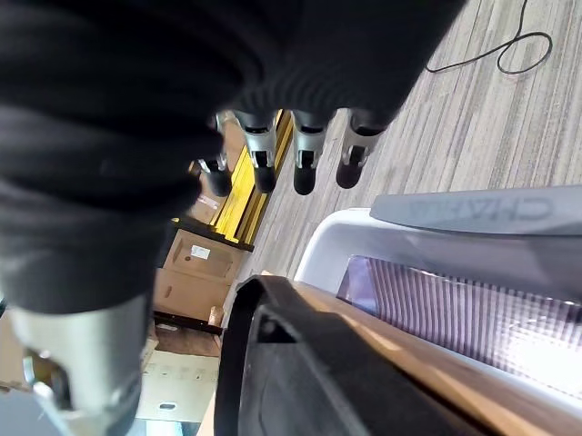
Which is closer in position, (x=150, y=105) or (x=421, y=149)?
(x=150, y=105)

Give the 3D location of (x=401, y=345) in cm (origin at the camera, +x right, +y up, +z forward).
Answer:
(5.6, -5.2, 12.9)

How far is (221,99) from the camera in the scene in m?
0.08

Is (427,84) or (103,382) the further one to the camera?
(427,84)

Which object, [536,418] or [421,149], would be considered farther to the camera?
[421,149]

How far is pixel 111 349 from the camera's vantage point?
0.294ft

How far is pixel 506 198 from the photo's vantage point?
223mm

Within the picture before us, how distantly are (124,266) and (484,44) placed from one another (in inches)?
47.94

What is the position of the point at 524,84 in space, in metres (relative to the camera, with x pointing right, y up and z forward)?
(0.643, 0.384, 0.732)

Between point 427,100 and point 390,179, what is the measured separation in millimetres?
305

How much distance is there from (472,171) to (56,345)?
938 mm

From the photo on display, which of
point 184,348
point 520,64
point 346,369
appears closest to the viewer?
point 346,369

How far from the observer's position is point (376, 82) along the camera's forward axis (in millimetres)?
95

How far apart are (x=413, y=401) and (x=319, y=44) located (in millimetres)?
138

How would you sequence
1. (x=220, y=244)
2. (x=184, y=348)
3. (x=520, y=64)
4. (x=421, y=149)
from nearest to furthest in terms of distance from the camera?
(x=520, y=64), (x=421, y=149), (x=184, y=348), (x=220, y=244)

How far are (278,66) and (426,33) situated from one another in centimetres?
4.2

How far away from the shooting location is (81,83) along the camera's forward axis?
2.23 inches

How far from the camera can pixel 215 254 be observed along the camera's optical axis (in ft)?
6.27

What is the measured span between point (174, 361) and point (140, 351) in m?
1.57

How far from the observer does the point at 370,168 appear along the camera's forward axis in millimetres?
1155

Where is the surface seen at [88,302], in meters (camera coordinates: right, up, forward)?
(-0.053, -0.020, 0.079)

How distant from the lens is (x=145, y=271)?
3.42 inches

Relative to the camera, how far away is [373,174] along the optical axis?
1.13 meters
